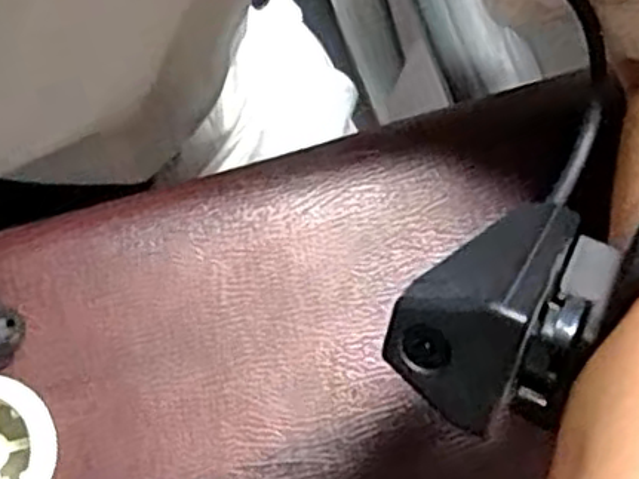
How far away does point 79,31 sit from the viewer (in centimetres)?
27.0

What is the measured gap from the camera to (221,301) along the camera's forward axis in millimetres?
319

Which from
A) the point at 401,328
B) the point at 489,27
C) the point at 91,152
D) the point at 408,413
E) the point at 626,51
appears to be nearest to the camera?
the point at 401,328

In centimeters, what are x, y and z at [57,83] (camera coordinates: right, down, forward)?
(-8.9, -5.3, 29.5)

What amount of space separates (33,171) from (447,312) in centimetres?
22.7

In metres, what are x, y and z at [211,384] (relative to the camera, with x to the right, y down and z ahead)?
(-0.038, 0.051, 0.312)

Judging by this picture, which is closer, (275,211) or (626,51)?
(626,51)

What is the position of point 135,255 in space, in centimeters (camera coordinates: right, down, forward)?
(-6.7, 0.6, 31.8)

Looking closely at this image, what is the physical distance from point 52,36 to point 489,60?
261 millimetres

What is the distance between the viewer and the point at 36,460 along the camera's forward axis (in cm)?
28.4

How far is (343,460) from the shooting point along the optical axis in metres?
0.311

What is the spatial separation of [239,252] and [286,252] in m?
0.017

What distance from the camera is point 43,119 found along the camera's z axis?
12.44 inches

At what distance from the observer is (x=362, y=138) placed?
34.7cm

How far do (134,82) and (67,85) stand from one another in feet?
0.091

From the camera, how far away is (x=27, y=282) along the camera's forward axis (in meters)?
0.311

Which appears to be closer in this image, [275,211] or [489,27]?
[275,211]

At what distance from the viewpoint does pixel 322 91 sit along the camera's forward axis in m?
0.555

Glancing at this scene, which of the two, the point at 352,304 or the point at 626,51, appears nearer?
the point at 626,51

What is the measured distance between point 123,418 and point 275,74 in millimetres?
291

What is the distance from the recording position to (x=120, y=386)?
0.309 m

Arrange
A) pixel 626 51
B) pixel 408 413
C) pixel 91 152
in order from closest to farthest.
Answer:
pixel 626 51, pixel 408 413, pixel 91 152

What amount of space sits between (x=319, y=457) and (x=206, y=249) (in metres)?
0.083
